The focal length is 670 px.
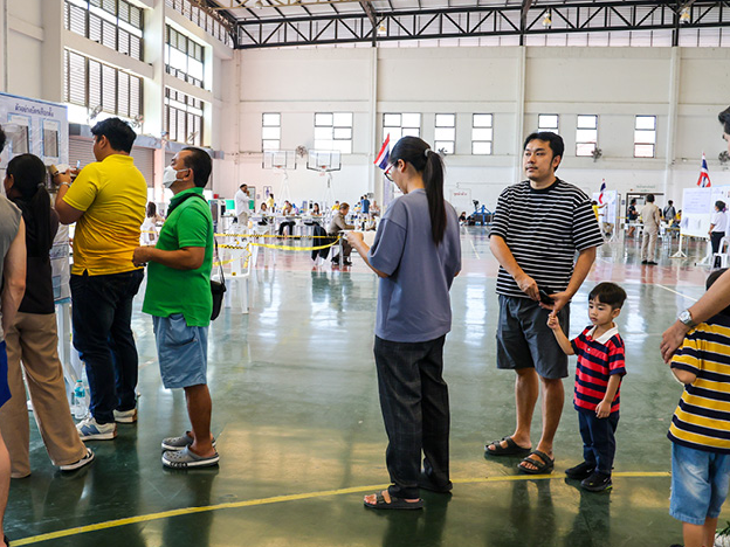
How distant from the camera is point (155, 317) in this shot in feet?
11.1

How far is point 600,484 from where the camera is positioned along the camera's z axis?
128 inches

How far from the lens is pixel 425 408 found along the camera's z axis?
315cm

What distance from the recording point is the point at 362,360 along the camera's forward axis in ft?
19.1

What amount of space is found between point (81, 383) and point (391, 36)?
24.4 metres

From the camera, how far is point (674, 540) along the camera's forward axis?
2.80 metres

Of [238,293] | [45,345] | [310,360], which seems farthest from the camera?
[238,293]

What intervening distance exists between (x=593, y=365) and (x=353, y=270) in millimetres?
9848

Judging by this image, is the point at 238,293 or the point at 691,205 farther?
the point at 691,205

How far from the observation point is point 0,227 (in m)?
2.32

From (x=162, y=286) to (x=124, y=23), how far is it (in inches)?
759

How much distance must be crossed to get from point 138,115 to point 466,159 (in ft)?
43.6

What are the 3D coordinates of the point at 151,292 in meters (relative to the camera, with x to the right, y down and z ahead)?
(-1.06, 0.10, 3.30)

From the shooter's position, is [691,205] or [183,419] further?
[691,205]

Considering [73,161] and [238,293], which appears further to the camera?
[73,161]

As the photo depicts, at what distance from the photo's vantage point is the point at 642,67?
26686mm

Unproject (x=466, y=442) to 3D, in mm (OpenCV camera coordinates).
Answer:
(592, 991, 3946)

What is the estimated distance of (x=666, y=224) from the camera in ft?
76.0

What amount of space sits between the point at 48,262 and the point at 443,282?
1.88 m

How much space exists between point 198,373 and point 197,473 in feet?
1.68

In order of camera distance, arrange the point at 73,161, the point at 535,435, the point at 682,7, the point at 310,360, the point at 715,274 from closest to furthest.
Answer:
the point at 715,274 < the point at 535,435 < the point at 310,360 < the point at 73,161 < the point at 682,7

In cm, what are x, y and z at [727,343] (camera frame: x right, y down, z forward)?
(120, 23, 225)

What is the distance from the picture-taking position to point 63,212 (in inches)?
132
